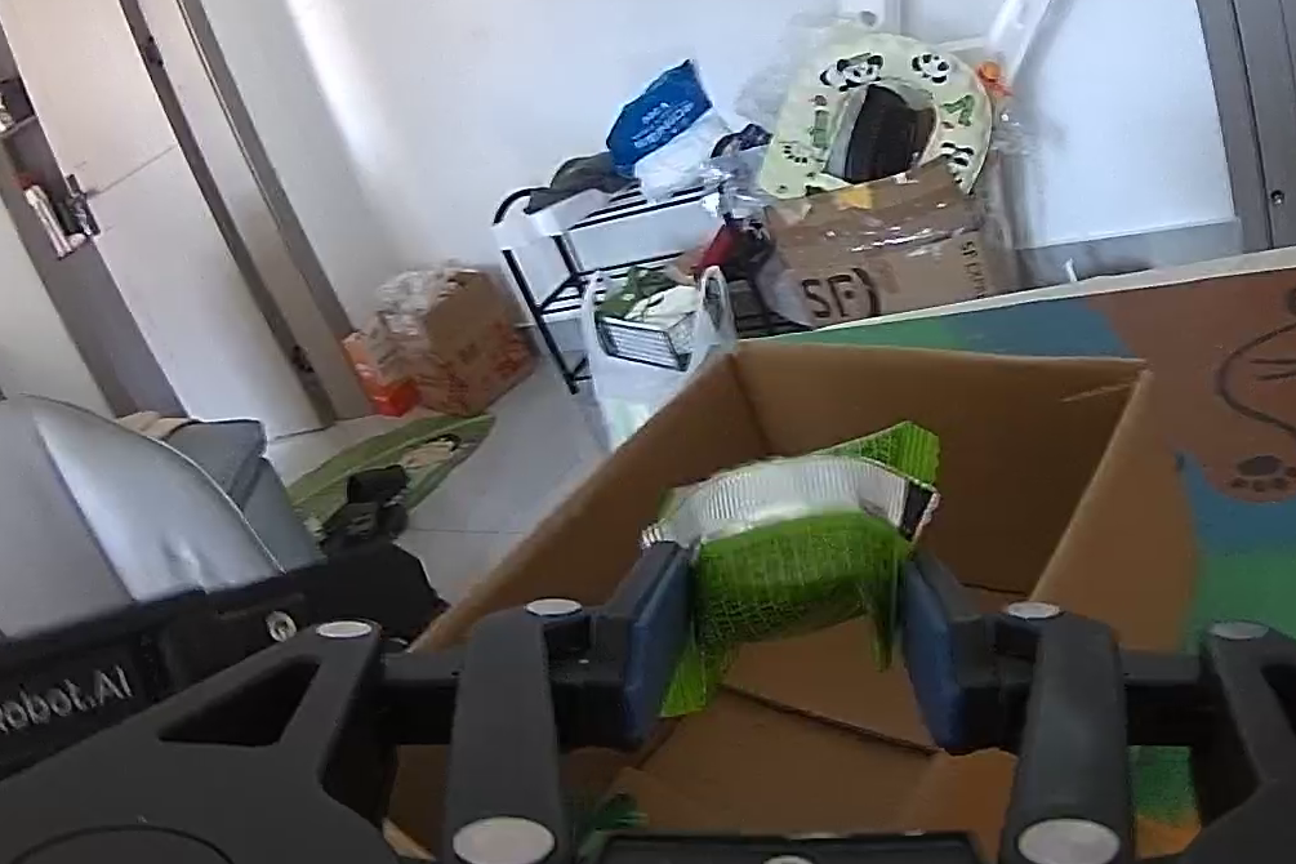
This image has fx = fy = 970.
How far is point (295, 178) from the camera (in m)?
2.46
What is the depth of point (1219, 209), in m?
1.80
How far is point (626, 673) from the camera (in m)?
0.09
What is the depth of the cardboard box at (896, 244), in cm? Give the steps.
Physical span ≈ 41.3 cm
Endpoints: (786, 272), (1000, 219)
Span in pixels = √((1000 − 786)² + (272 − 219)²) = 220 px
Distance from the camera = focal length × physical span ÷ span in pixels = 970 × 41.3 ÷ 220 = 182.1 cm
